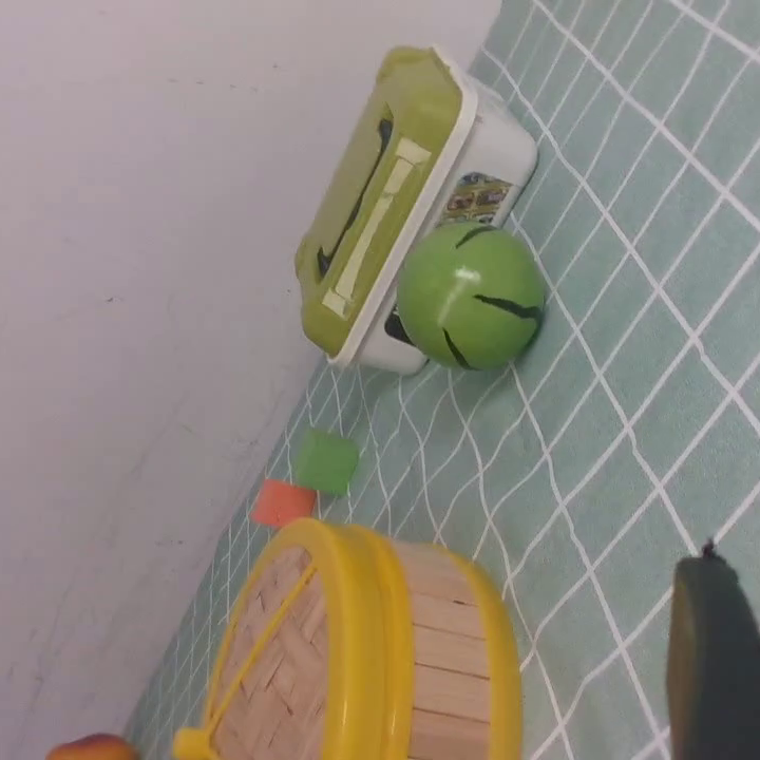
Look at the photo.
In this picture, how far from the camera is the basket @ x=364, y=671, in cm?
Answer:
Approximately 38.6 centimetres
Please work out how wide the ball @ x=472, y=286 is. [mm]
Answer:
Approximately 76 millimetres
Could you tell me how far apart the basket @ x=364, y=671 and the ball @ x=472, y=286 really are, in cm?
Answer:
Approximately 19.0 centimetres
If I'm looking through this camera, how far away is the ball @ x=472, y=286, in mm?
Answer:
Approximately 469 millimetres
